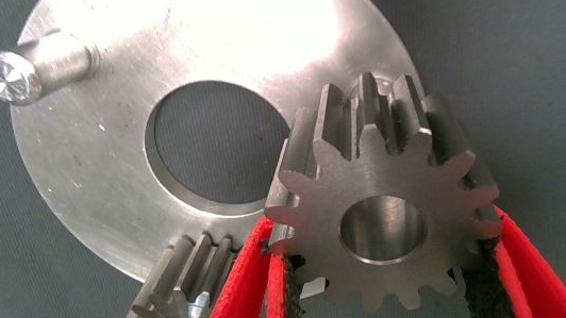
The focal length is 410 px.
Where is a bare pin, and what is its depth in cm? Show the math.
Pixel: (46, 63)
Edges: (35, 40), (54, 90)
Size in pixels = sqrt((54 - 35)^2 + (90 - 40)^2) = 53 px
Actual size: about 1.4 cm
Depth = focal length * actual size / size in pixels = 410 * 1.4 / 53 = 10.8 cm
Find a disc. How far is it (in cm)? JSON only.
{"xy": [211, 20], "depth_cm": 11.8}
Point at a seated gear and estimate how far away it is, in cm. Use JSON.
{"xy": [184, 307], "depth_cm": 12.6}
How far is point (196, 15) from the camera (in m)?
0.117
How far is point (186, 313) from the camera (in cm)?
12.7
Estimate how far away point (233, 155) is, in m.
0.141
